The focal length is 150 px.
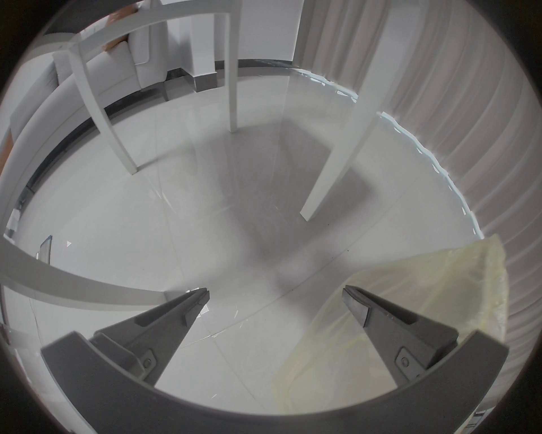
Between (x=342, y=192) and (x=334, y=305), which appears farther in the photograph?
(x=342, y=192)

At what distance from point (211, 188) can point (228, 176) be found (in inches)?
2.08

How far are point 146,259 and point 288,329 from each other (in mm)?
294

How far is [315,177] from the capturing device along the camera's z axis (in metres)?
0.37

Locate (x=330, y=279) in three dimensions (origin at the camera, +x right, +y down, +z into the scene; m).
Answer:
(0.112, 0.117, 0.255)

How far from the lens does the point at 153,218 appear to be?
266 millimetres

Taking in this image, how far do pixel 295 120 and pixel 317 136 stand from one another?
0.413 feet

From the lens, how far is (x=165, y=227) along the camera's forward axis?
10.29 inches

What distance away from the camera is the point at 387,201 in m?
0.37

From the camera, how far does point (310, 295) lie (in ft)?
0.78

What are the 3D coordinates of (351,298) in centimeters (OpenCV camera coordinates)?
(4.8, 4.9, 7.5)

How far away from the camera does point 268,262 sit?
25.9 cm

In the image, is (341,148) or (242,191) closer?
(341,148)

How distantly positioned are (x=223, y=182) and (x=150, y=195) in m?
0.19

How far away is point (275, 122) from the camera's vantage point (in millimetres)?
490

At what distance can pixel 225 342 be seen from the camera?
186 mm

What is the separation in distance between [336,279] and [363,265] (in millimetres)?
76

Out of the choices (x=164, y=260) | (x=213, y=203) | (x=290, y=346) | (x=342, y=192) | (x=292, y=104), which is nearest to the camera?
(x=290, y=346)

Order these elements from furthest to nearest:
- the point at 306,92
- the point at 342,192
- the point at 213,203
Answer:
the point at 306,92 → the point at 342,192 → the point at 213,203

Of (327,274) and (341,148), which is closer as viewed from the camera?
(341,148)

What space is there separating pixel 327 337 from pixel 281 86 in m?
1.23

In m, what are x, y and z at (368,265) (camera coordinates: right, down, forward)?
(0.211, 0.103, 0.275)

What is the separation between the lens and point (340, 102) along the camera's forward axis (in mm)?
779
